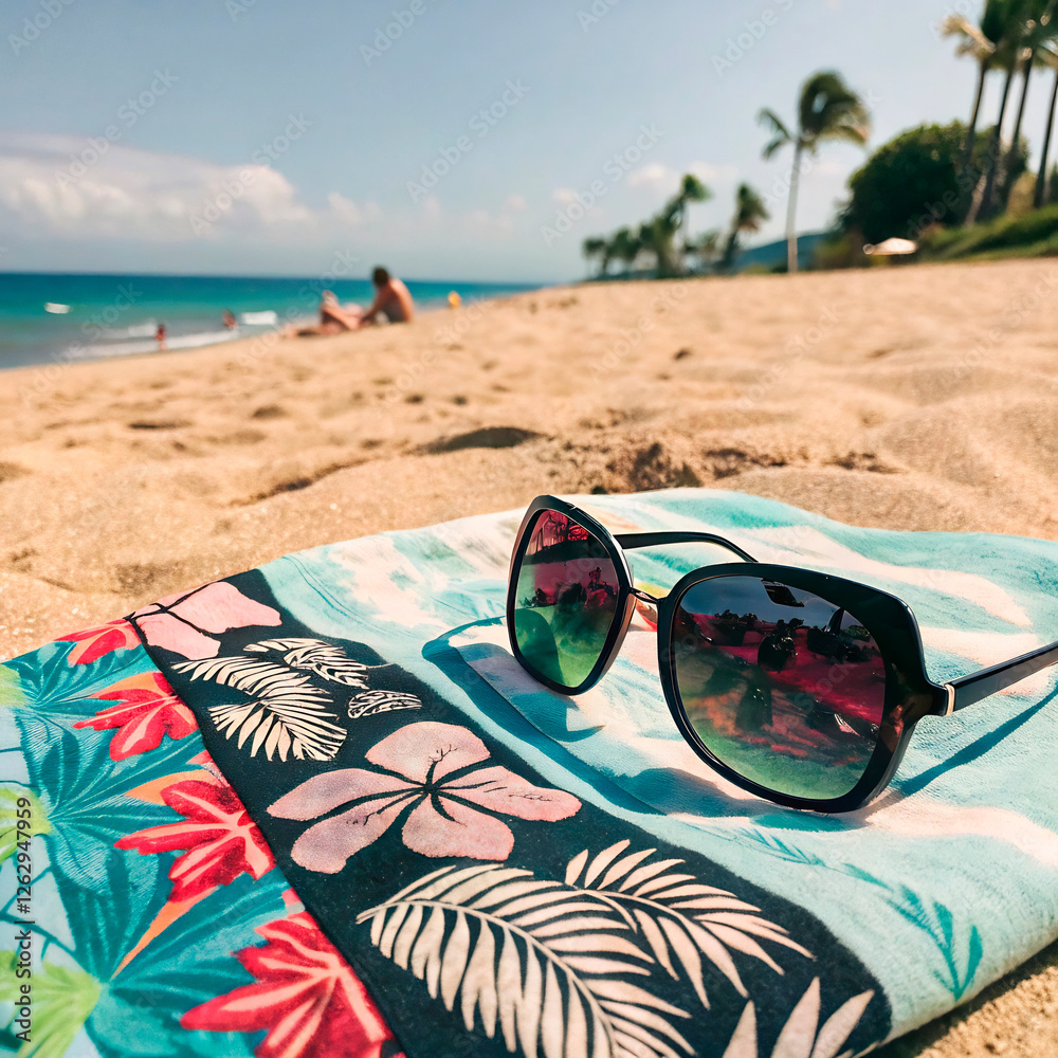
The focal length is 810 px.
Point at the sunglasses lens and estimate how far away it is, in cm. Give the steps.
Pixel: (780, 685)
Edge pixels: (691, 587), (862, 776)
Size in pixels = √((862 − 691)² + (776 − 587)²) = 255 px
Physical size ≈ 6.8 cm
Distance from the camera = focal length × physical size ÷ size in pixels = 810 × 6.8 ÷ 255 = 21.6 cm
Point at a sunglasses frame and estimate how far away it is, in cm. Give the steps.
Pixel: (824, 585)
Edge pixels: (515, 551), (947, 712)
Size in pixels = √((947 − 515)² + (712 − 551)²) = 461 px
Physical size ≈ 11.5 cm
Distance from the camera = focal length × physical size ÷ size in pixels = 810 × 11.5 ÷ 461 = 20.2 cm
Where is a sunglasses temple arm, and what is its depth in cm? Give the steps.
Pixel: (678, 540)
Edge pixels: (614, 535), (755, 559)
Size in pixels = √((755 − 614)² + (559 − 535)²) = 143 px
Physical size ≈ 5.3 cm
Distance from the camera = focal length × physical size ÷ size in pixels = 810 × 5.3 ÷ 143 = 30.0 cm
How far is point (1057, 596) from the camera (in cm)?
29.2
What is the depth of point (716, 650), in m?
0.229
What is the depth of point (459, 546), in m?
0.362
